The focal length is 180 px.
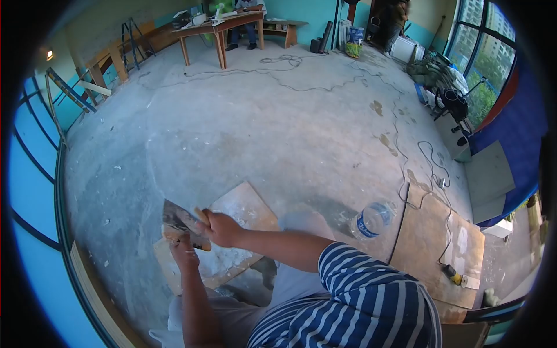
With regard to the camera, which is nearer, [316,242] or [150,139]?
[316,242]

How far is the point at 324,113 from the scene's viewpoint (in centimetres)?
137.8

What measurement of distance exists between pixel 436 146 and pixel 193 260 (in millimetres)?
1999

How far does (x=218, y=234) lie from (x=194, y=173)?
81.5 cm

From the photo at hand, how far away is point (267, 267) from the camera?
822mm

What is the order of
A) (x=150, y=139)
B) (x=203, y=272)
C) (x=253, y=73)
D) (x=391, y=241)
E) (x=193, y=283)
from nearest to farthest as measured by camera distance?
(x=193, y=283) → (x=203, y=272) → (x=391, y=241) → (x=150, y=139) → (x=253, y=73)

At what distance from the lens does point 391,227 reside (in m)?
0.898

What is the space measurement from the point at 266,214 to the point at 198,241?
0.512m

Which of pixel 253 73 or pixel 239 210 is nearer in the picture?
pixel 239 210

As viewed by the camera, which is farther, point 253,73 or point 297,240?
point 253,73

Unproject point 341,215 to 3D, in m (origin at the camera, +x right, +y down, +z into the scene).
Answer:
(0.336, 0.230, 0.961)

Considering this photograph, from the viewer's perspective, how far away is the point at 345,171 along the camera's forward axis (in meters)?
1.110

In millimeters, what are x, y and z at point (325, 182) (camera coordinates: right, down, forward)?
(263, 40, 1070)

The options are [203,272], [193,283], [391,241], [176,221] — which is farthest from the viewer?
[391,241]

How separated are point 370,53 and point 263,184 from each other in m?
3.127

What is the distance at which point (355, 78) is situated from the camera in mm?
1751

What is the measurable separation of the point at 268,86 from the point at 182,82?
1.133 metres

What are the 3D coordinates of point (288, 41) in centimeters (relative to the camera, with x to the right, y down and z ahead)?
(8.8, -204.9, 215.3)

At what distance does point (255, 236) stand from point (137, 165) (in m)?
1.294

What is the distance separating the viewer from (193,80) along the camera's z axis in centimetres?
173.0

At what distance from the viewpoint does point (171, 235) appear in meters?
0.377

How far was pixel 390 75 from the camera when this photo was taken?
1.917m

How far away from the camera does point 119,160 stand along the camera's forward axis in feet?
3.547
